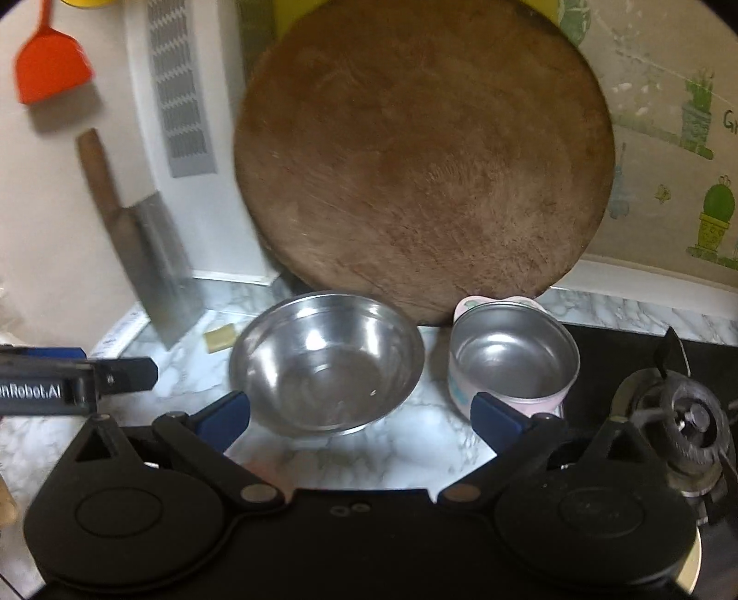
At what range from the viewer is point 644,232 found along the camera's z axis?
1.201 ft

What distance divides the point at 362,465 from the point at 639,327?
0.429m

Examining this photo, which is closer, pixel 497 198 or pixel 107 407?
pixel 497 198

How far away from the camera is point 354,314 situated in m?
0.377

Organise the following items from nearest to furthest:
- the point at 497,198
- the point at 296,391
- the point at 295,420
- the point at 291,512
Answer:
1. the point at 291,512
2. the point at 497,198
3. the point at 295,420
4. the point at 296,391

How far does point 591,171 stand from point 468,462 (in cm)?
29.4

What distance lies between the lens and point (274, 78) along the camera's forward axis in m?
0.248

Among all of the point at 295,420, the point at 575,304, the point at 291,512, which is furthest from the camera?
the point at 575,304

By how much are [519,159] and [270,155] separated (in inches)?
9.23

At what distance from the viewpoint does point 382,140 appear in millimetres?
278

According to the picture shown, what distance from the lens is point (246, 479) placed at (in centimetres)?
6.1

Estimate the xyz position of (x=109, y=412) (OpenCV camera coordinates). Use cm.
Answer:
(-30.9, 12.0, 32.4)

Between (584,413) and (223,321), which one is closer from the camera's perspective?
(584,413)

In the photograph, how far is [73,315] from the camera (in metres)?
0.283

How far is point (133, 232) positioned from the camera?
0.339 meters

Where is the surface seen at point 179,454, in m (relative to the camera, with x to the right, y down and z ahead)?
(-0.043, 0.033, 0.067)

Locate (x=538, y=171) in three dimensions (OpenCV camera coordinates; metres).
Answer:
(0.162, -0.131, 0.267)

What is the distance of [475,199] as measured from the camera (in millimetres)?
301

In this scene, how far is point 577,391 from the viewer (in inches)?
12.38

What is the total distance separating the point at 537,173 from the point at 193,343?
454 mm

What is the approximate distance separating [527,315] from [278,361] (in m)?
0.269

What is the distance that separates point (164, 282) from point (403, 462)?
362 millimetres

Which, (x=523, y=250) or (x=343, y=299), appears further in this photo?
(x=343, y=299)
